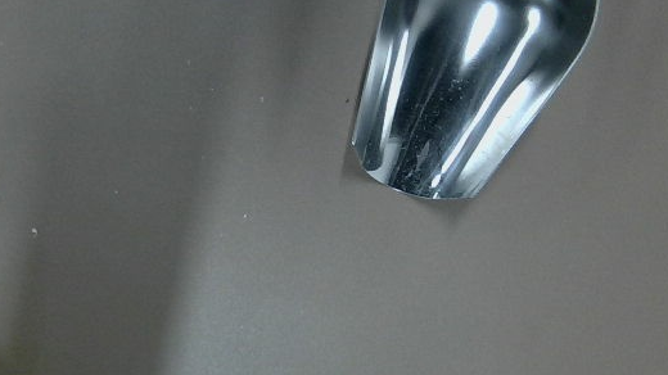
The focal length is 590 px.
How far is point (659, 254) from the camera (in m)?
0.329
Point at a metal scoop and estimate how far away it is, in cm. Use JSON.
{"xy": [490, 14], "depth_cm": 28.9}
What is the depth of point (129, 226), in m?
0.323
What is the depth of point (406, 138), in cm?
30.7
